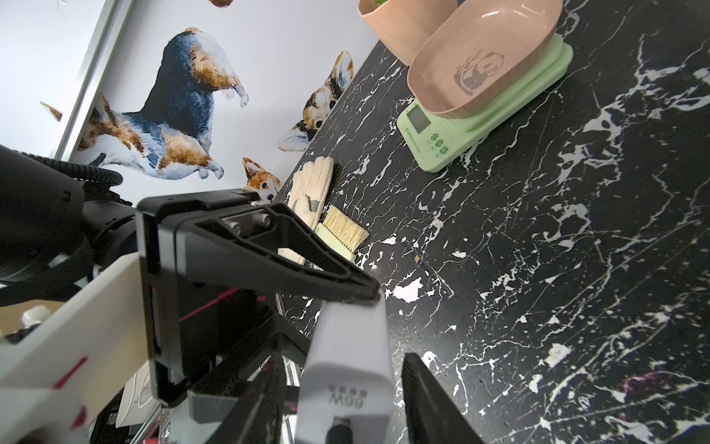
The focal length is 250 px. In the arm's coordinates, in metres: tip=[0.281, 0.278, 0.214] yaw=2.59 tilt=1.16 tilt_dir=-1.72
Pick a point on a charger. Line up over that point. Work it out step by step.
Charger: at (345, 346)
Spot straight below the gripper: (497, 379)
Error right in the picture ≈ 0.015 m, ignoring height (the point only appears left of the landing spot because of the viewpoint)
Error up in the picture ≈ 0.004 m
Picture right, in the arm's axes = (cos(yaw), sin(yaw)) = (cos(2.59), sin(2.59)) = (-0.852, 0.524)
Picture up, in the arm's axes = (-sin(yaw), cos(yaw)) = (-0.524, -0.852)
Move = error right * picture right + error up * picture up = 0.015 * (-0.852, 0.524) + 0.004 * (-0.524, -0.852) = (-0.015, 0.004) m
Goal = tip + move = (0.281, 0.278) + (-0.015, 0.004) = (0.266, 0.282) m
Length of the move = sqrt((-0.015)^2 + 0.004^2) = 0.016 m
Lined up before moving (within 0.02 m)? 0.016 < 0.02, so yes
